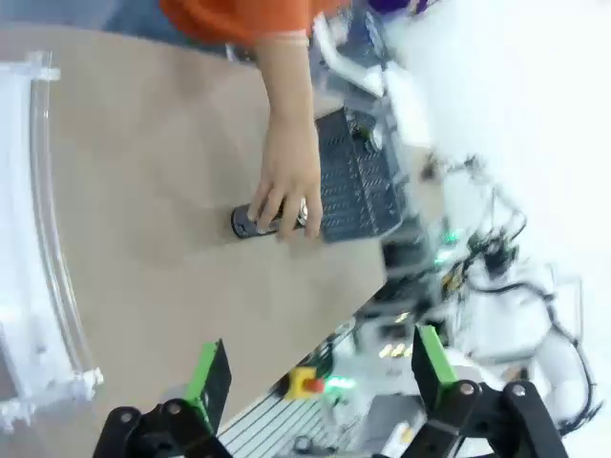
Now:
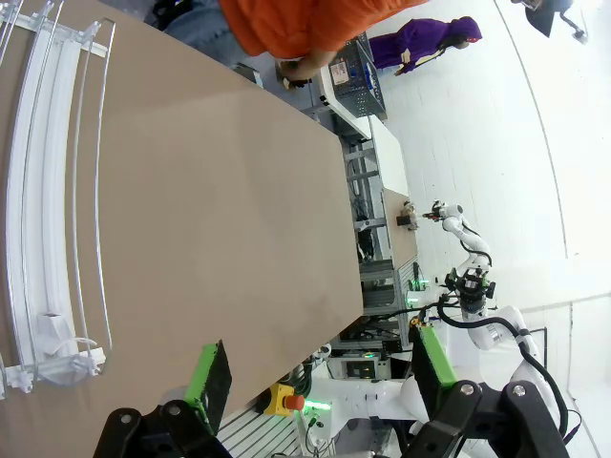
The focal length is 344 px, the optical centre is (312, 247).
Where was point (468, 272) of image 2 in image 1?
[490, 236]
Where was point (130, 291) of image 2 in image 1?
[116, 311]
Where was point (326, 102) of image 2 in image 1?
[326, 67]
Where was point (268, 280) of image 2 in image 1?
[270, 270]
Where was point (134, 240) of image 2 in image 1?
[113, 260]
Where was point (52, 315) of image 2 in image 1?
[40, 353]
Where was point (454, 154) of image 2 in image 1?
[476, 102]
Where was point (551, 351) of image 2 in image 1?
[587, 301]
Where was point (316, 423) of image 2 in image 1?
[341, 401]
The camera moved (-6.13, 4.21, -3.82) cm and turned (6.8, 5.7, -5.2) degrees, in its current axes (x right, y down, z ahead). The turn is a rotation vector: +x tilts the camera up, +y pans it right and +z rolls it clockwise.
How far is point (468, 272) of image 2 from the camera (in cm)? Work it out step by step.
In image 1: (490, 236)
Lens distortion: too large to triangulate
Estimated depth ≈ 98.2 cm
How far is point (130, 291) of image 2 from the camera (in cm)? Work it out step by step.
In image 1: (116, 311)
Lens distortion: too large to triangulate
Estimated depth ≈ 36.0 cm
